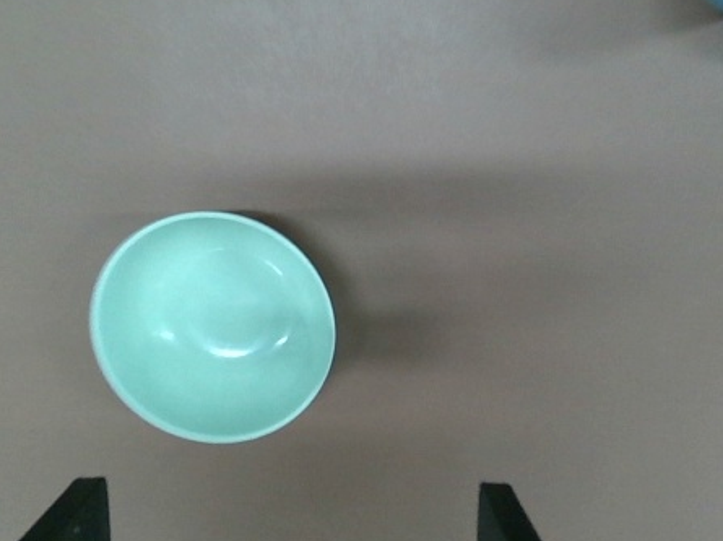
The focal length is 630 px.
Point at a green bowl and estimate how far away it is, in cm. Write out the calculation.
Pixel: (212, 312)
Edges: (91, 328), (333, 328)
Span in the image = 333 - 91 = 242 px
Actual span ≈ 13.7 cm
Distance = focal length × actual span / span in the image = 630 × 13.7 / 242 = 35.7 cm
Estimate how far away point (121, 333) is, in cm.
36.8
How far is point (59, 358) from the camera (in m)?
0.413
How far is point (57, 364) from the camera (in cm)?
41.4
